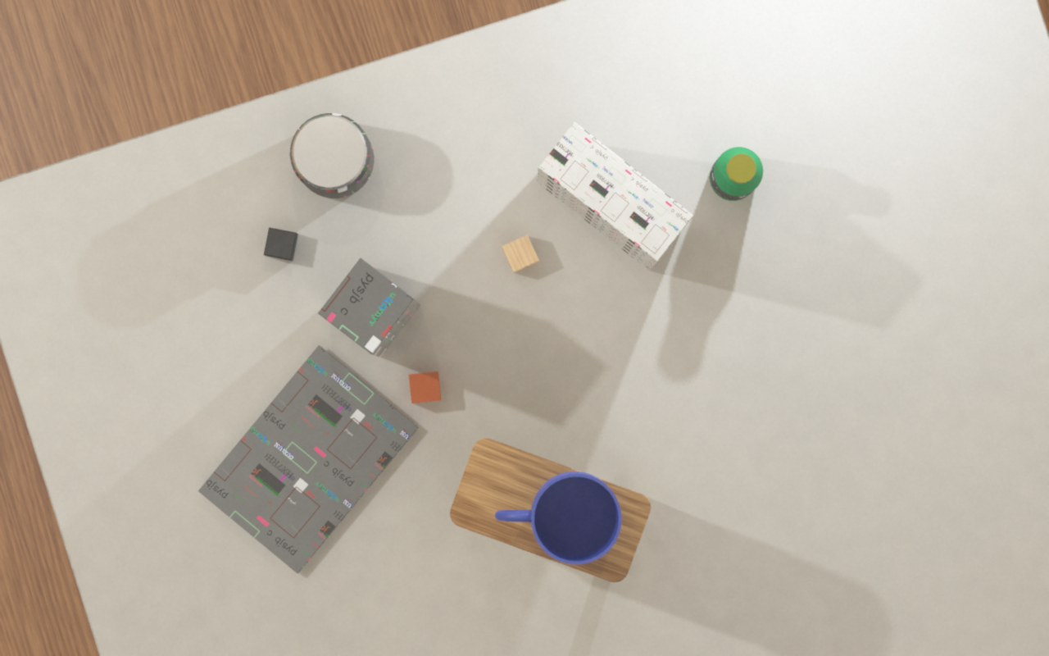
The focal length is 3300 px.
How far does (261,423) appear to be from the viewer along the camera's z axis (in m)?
3.538

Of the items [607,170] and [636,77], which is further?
[636,77]

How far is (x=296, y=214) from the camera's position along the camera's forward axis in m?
3.557

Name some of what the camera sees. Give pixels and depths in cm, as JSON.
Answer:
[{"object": "book", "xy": [308, 459], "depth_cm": 353.7}]

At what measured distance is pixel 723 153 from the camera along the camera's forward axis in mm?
3459

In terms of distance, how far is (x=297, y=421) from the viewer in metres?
3.538

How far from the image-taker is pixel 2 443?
4278 mm

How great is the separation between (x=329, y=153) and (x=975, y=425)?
0.754 meters

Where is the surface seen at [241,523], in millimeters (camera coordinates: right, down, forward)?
(-304, 210, 3535)

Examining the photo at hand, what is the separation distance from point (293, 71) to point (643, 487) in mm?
992

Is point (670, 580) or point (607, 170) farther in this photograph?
point (670, 580)

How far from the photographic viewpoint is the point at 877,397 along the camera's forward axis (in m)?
3.552

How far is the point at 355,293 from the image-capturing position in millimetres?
3336

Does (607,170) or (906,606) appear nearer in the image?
(607,170)

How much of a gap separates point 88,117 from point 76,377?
809mm

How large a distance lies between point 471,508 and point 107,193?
0.540 metres

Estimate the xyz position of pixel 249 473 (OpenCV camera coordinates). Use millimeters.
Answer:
(-295, 156, 3536)

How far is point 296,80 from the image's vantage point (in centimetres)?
428.9
